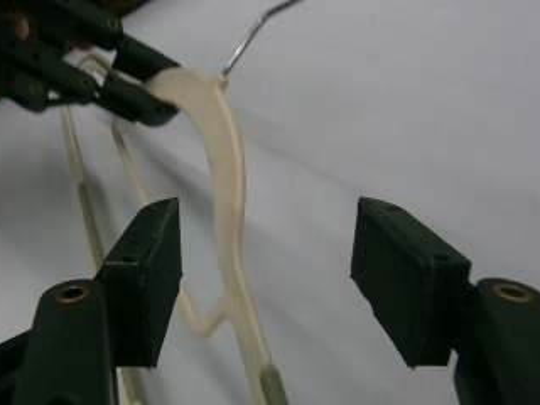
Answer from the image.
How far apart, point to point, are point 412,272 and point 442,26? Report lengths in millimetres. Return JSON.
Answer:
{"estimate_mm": 286}
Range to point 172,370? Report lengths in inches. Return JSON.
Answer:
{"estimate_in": 7}
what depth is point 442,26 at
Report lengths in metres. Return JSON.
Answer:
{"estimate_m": 0.30}
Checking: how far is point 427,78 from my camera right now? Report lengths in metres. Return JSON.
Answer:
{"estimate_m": 0.26}
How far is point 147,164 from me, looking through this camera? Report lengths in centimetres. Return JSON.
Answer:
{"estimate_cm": 25}
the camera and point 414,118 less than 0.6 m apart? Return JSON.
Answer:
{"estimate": true}
